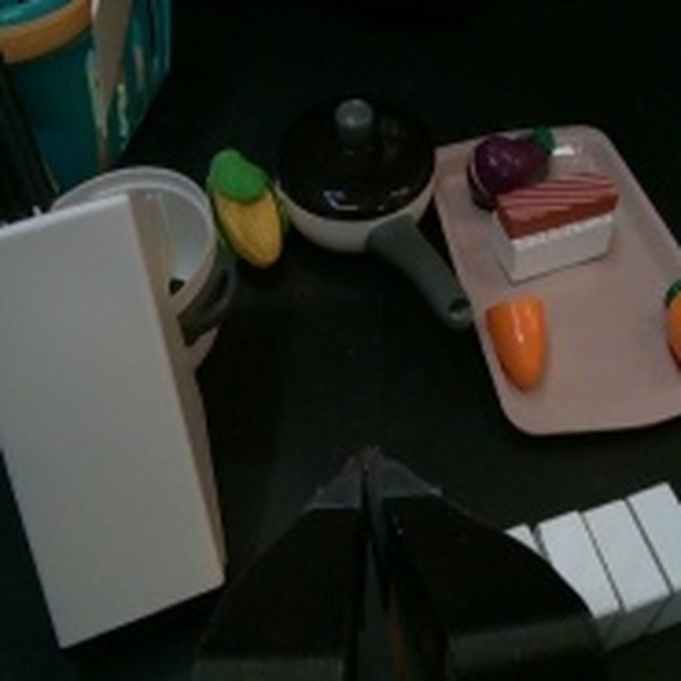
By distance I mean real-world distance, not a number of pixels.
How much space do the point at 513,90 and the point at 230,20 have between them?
302 mm

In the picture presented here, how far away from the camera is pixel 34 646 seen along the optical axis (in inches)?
10.70

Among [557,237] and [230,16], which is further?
[230,16]

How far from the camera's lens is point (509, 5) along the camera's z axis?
59.9 cm

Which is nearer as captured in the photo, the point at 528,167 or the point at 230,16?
the point at 528,167

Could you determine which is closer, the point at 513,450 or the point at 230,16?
the point at 513,450

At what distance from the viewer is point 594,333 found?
1.153 ft

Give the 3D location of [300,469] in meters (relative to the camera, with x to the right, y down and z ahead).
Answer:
(-0.022, 0.053, 0.316)

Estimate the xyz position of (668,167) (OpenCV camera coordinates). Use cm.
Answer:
(25.0, -9.9, 43.8)

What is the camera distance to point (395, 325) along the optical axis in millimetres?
369

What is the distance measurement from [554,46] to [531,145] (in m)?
0.184

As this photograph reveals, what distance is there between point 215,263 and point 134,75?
22.1cm

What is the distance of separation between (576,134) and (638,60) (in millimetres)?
131

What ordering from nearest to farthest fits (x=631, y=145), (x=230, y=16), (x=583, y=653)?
(x=583, y=653)
(x=631, y=145)
(x=230, y=16)

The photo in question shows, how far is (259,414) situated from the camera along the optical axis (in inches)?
13.31

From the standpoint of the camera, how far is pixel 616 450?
0.308m

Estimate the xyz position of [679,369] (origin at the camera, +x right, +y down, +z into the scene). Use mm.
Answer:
(198, 13, 331)

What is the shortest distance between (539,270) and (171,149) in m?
0.310

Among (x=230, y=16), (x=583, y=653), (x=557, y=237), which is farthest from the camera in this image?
(x=230, y=16)

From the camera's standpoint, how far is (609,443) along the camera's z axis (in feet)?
1.018

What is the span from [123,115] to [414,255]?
27.1cm

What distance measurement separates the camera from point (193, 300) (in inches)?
12.48

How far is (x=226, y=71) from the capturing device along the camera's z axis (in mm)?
563
